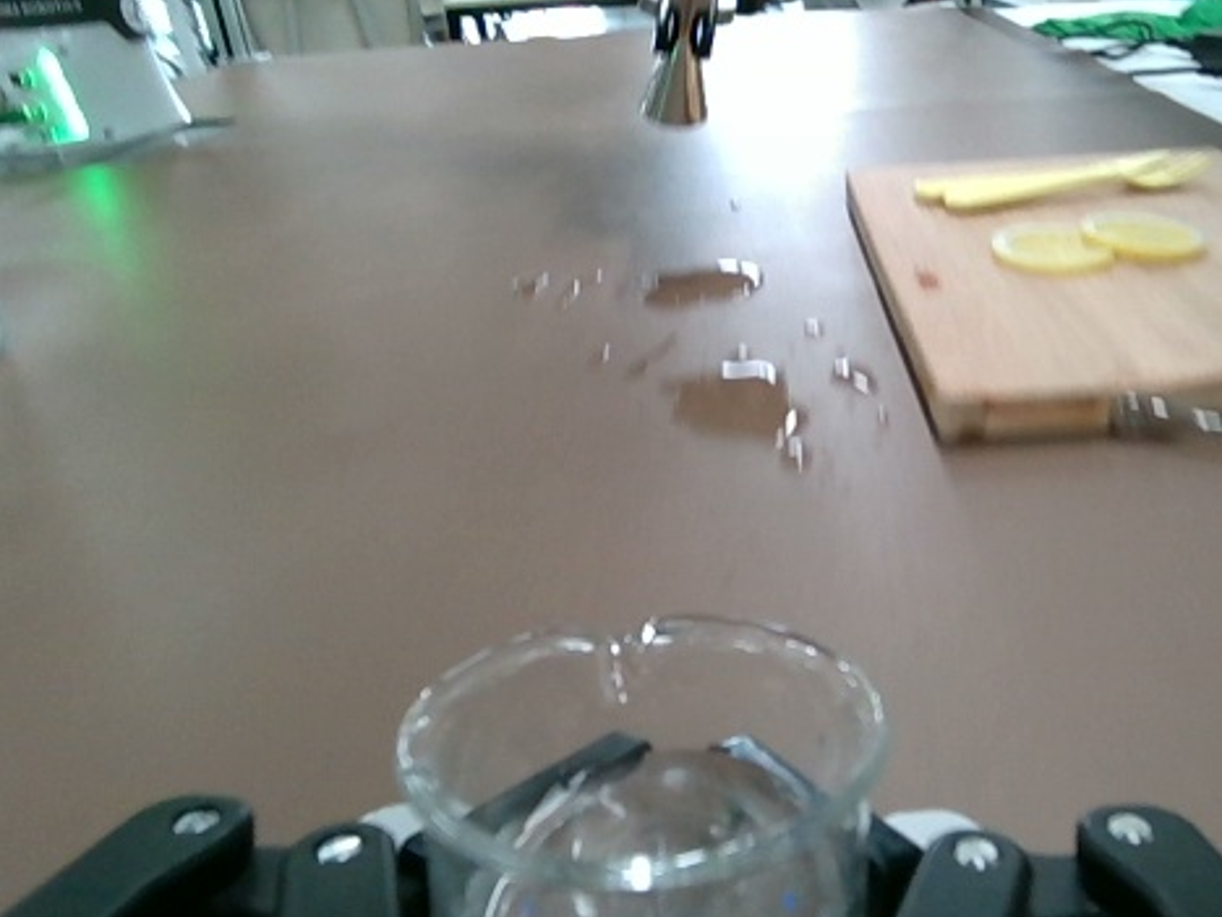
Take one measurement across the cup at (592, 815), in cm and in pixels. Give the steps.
Physical span ~ 4.6 cm
Edge pixels: (419, 815), (868, 815)
Span in pixels = 868 - 419 = 449 px
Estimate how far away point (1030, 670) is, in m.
0.26
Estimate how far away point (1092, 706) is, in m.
0.24
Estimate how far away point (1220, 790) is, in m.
0.22
